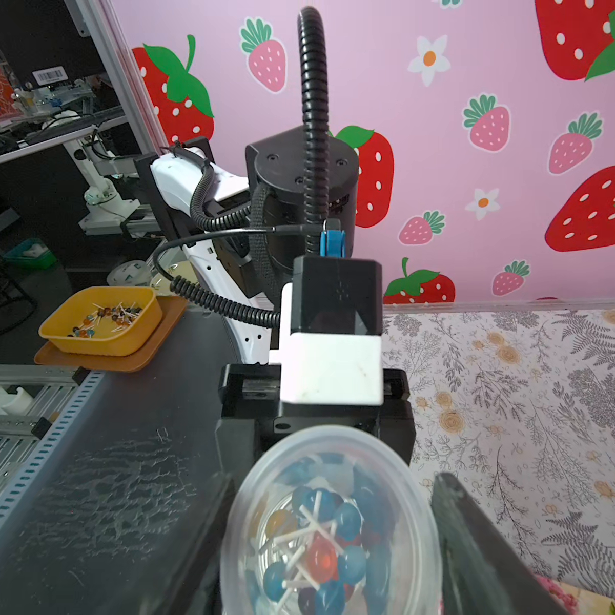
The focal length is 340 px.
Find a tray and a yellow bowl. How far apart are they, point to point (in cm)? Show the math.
Tray: at (50, 355), depth ≈ 78.5 cm
Yellow bowl: at (111, 342), depth ≈ 71.9 cm
Difference across the image ≈ 18.6 cm
Depth difference = 78.5 - 71.9 = 6.6 cm
Total distance = sqrt(difference across the image^2 + depth difference^2) = sqrt(18.6^2 + 6.6^2) = 19.7 cm
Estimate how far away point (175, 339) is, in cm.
78.8
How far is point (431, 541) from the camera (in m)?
0.077
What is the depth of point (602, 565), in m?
0.421
